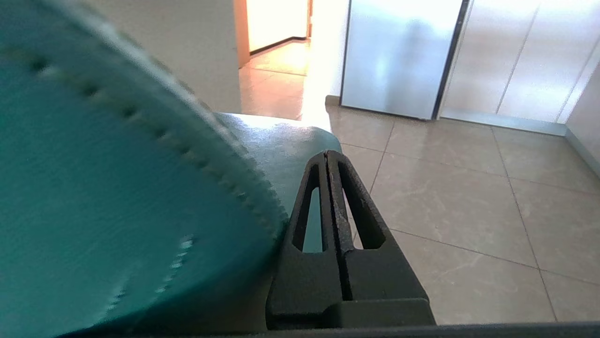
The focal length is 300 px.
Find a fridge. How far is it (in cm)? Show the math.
Pixel: (403, 32)
Edge pixels: (345, 49), (451, 60)
Size in pixels = √((451 - 345)² + (60 - 49)²) = 107 px
Physical size ≈ 65.6 cm
Distance = focal length · physical size / size in pixels = 300 · 65.6 / 107 = 183.9 cm
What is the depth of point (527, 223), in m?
1.21
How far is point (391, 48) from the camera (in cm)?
187.2
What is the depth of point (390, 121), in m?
2.04
